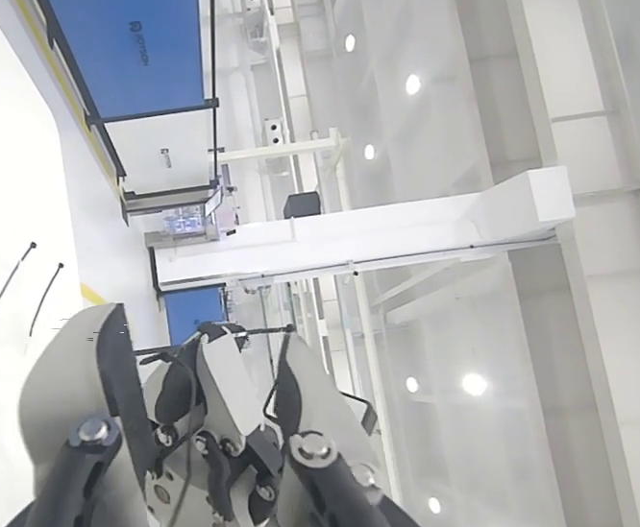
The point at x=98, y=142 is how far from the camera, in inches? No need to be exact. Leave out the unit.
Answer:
96
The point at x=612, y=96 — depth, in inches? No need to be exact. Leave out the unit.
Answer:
152
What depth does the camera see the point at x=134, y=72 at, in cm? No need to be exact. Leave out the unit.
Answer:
209
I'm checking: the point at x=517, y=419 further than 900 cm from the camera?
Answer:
no
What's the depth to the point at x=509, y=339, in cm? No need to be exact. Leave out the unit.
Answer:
388
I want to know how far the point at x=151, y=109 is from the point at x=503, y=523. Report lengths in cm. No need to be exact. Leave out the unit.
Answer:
416
